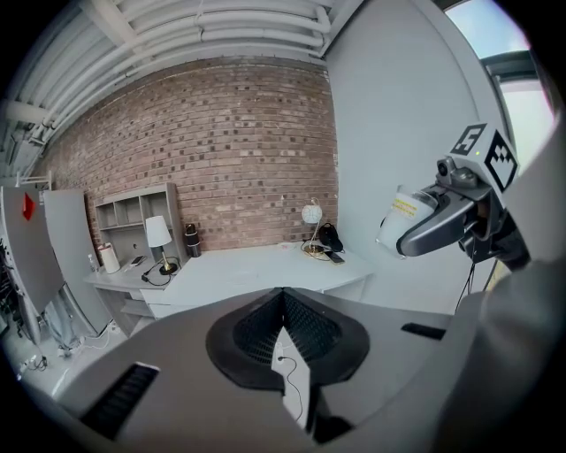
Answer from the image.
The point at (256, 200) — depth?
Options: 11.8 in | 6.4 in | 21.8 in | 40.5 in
40.5 in
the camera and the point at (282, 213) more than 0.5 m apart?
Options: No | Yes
Yes
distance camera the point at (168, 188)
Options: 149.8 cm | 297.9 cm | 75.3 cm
75.3 cm
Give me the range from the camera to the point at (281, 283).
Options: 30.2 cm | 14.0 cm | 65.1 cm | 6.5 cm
65.1 cm
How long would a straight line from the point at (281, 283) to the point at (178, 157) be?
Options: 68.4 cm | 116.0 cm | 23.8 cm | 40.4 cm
116.0 cm
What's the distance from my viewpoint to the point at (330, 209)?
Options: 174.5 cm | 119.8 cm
119.8 cm
